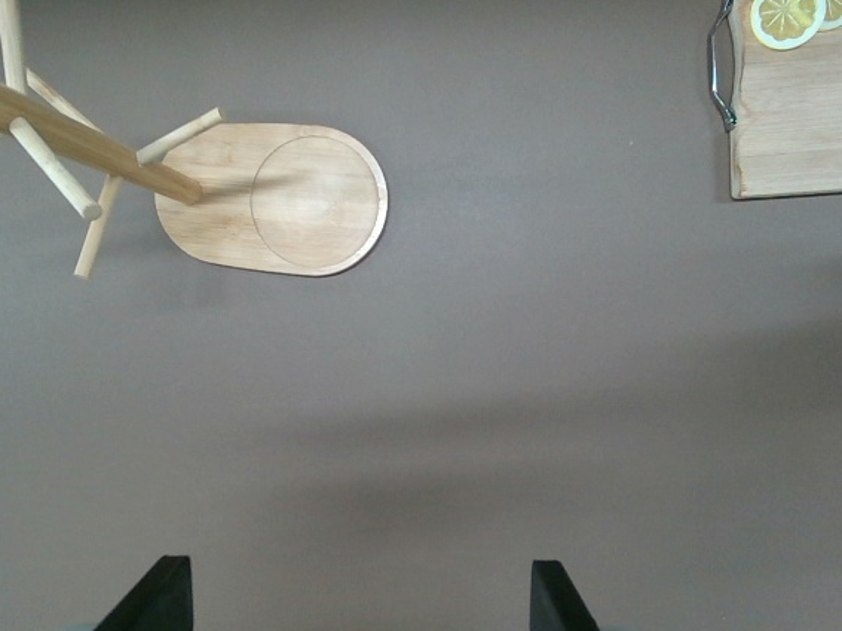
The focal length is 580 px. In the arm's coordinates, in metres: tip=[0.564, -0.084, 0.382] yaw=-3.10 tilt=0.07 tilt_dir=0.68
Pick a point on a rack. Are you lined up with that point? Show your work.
Rack: pixel (61, 126)
Spot straight below the gripper: (410, 365)
Gap right in the picture ~ -0.191 m
Gap up in the picture ~ 0.172 m
Picture right, in the arm's axes = (cos(yaw), sin(yaw)) = (cos(-3.10), sin(-3.10)) = (-0.999, -0.042)
Picture up, in the arm's axes = (-sin(yaw), cos(yaw)) = (0.042, -0.999)
Move = gap right * picture right + gap up * picture up = -0.191 * (-0.999, -0.042) + 0.172 * (0.042, -0.999) = (0.198, -0.164) m
Goal = tip + move = (0.564, -0.084) + (0.198, -0.164) = (0.762, -0.248) m
Distance to move = sqrt(0.198**2 + (-0.164)**2) = 0.257 m
Lined up (within 0.02 m)? 0.257 >= 0.02, so no
